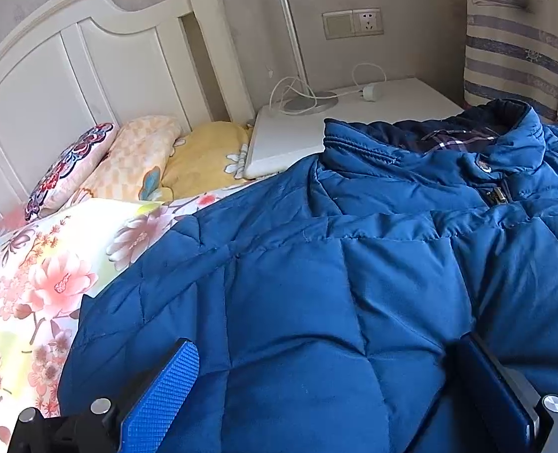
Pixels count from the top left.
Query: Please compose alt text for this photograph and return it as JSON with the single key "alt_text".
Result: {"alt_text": "A quilted garment held up by two gripper fingers in a bedroom, with floral bedding, pillows and a bedside table behind it."}
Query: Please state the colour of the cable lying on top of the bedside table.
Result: White
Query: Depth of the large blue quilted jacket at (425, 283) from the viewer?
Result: 10.2cm
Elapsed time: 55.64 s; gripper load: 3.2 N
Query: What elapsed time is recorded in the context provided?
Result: 55.64 s
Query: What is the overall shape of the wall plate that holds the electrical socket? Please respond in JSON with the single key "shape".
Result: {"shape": "rectangular"}
